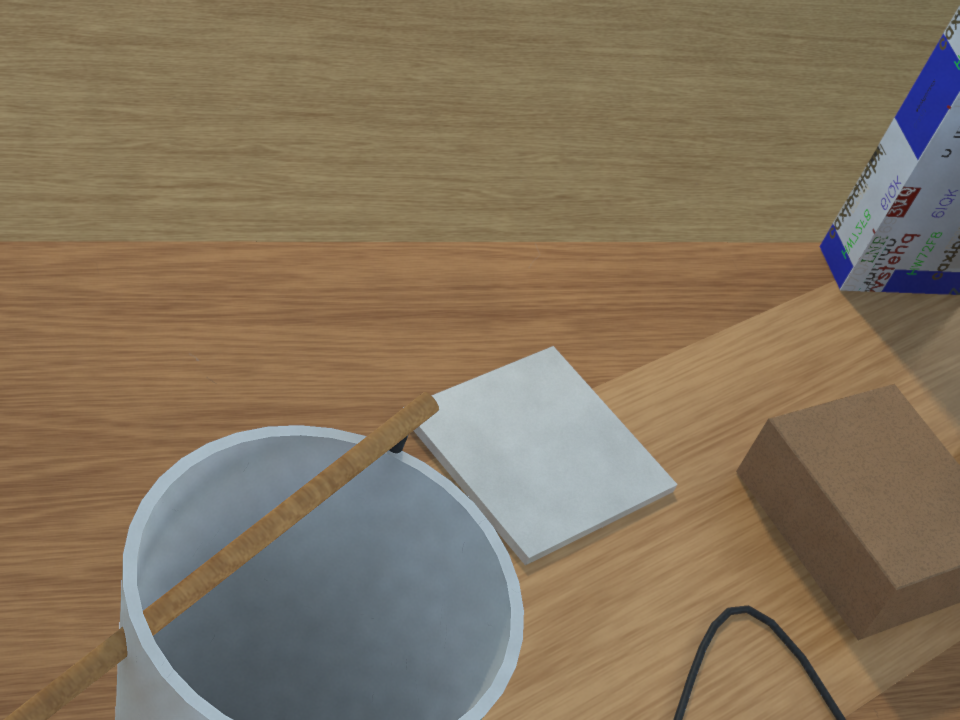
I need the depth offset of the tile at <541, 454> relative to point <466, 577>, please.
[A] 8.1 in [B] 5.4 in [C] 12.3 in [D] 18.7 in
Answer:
D
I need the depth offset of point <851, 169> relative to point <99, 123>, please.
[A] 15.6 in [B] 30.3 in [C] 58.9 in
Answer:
A
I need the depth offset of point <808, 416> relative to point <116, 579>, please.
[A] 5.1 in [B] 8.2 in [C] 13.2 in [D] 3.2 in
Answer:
A
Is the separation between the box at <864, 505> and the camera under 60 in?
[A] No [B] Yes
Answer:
B
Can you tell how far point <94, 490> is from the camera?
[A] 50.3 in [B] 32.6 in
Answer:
B
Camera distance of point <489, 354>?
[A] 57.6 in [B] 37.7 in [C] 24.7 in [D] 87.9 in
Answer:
B
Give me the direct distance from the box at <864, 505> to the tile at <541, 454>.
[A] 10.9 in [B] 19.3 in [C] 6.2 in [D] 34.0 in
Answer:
C
